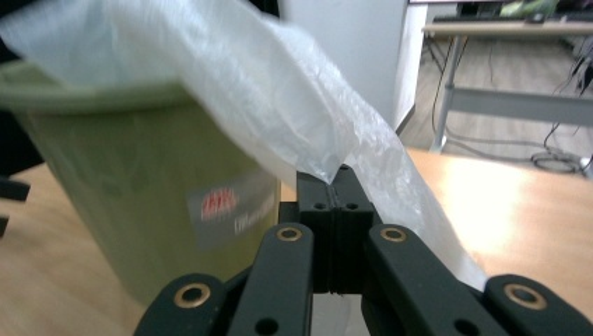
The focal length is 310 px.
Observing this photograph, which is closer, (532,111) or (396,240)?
(396,240)

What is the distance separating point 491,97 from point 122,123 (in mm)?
1894

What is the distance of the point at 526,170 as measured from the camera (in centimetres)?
44.6

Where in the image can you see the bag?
(280,105)

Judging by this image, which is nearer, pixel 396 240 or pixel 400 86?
pixel 396 240

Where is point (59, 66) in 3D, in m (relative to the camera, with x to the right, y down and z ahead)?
(-0.138, -0.059, 0.177)

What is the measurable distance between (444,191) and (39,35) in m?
0.429

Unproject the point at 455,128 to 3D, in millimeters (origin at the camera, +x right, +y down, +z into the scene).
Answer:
(1149, -284, 2183)

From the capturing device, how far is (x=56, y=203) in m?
0.414

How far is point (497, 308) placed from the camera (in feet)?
0.174

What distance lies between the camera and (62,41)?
6.90 inches

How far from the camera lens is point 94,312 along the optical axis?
262mm

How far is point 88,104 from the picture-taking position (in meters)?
0.147

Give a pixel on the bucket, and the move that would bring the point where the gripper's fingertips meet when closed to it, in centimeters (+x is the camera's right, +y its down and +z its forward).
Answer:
(126,189), offset (-11.1, 0.7, 7.0)

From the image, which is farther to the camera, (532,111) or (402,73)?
(402,73)

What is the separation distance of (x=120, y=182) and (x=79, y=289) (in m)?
0.181

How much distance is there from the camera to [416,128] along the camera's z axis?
218.6 centimetres

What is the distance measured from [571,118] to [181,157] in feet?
6.462

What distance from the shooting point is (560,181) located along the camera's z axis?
41.6cm
